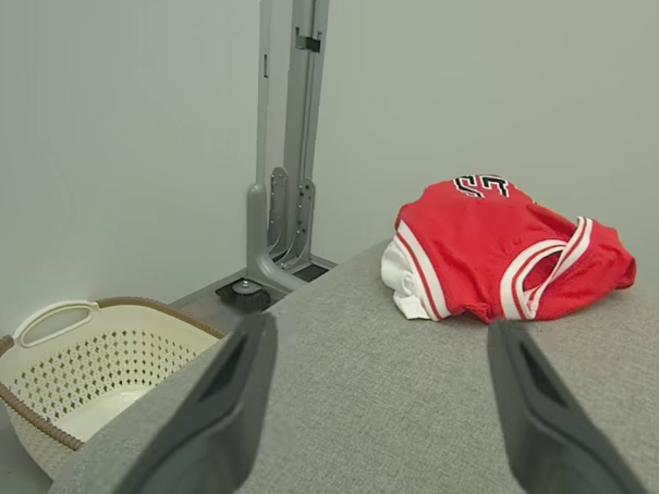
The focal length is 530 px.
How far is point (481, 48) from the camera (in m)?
0.69
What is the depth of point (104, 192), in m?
0.65
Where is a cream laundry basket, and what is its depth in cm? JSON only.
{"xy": [68, 375], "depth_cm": 64.1}
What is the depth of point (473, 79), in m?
0.71
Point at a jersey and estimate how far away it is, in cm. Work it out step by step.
Location: (489, 256)
Opposite edges: (387, 248), (624, 248)
Apparent size = 624 - 387 = 237 px
True size ≈ 19.3 cm
Distance from the camera = focal length × true size / apparent size = 530 × 19.3 / 237 = 43.2 cm
